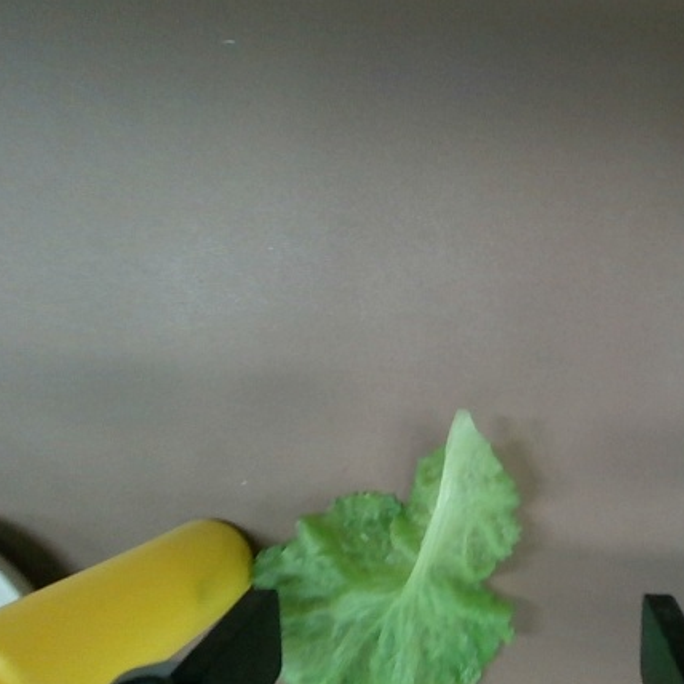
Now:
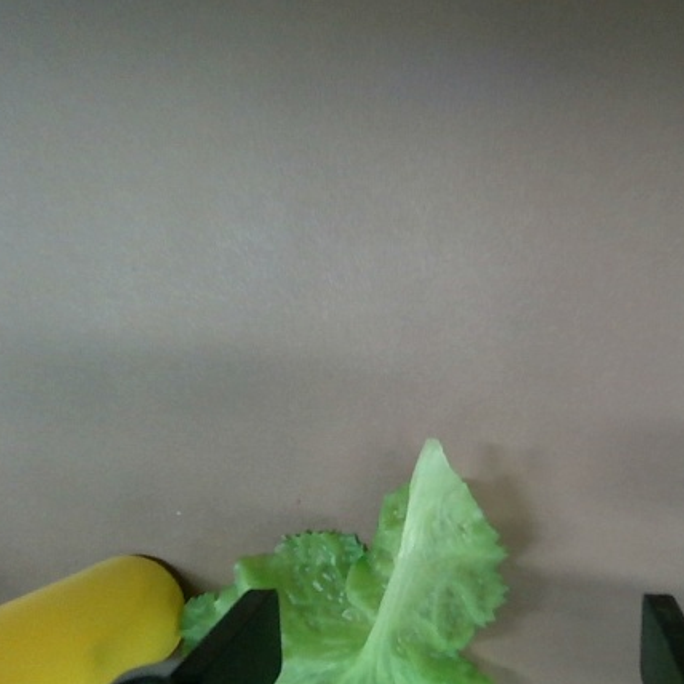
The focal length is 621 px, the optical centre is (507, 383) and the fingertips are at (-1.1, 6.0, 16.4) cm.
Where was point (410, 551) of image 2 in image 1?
[446, 499]
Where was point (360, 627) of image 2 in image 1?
[401, 567]
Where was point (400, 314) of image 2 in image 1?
[425, 312]
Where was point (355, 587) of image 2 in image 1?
[398, 533]
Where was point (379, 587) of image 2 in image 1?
[418, 533]
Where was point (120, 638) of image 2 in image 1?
[213, 579]
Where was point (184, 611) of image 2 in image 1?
[255, 561]
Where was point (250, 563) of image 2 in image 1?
[308, 520]
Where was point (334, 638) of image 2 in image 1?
[382, 576]
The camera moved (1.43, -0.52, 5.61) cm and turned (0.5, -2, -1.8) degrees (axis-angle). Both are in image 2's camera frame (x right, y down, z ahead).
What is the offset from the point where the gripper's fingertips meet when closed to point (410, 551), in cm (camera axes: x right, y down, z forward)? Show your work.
Match in image 1: (446, 499)
Lens distortion: small
Corrected for the turn = (446, 499) rotated by (-0.5, 2, 1.8) degrees = (464, 503)
Parallax in x = 464 − 410 = 54 px
Pixels from centre = 464 − 507 = -43 px
Depth = (focal length × move right − pixels from centre × move ahead) ÷ parallax = (621 × 1.43 − (-43) × 5.61) ÷ 54 = (888.03 − (-241.23)) ÷ 54 = 1129.26 ÷ 54 = 20.9 cm
Right of the camera = (x − centre x) × depth ÷ focal length = (410 − 507) × 20.9 ÷ 621 = -3.3 cm
Down from the camera = (y − centre y) × depth ÷ focal length = (551 − 383) × 20.9 ÷ 621 = 5.7 cm
From the fingertips = (right, down, depth) − fingertips = (-3.3, 5.7, 20.9) − (-1.1, 6.0, 16.4) = (-2.2, -0.3, 4.5) cm
Is that point where the fingertips would close? no
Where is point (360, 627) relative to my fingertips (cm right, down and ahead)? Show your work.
Match in image 1: (401, 567)
Lens distortion: small
Corrected for the turn = (401, 567) rotated by (-0.5, 2, 1.8) degrees = (417, 569)
Parallax in y = 569 − 627 = -58 px
Pixels from centre = 569 − 383 = 186 px
Depth = (focal length × move down − pixels from centre × move ahead) ÷ parallax = (621 × (-0.52) − 186 × 5.61) ÷ (-58) = (-322.92 − 1043.46) ÷ (-58) = -1366.38 ÷ (-58) = 23.6 cm
Right of the camera = (x − centre x) × depth ÷ focal length = (360 − 507) × 23.6 ÷ 621 = -5.6 cm
Down from the camera = (y − centre y) × depth ÷ focal length = (627 − 383) × 23.6 ÷ 621 = 9.3 cm
From the fingertips = (right, down, depth) − fingertips = (-5.6, 9.3, 23.6) − (-1.1, 6.0, 16.4) = (-4.5, 3.3, 7.2) cm
Is that point where the fingertips would close? no
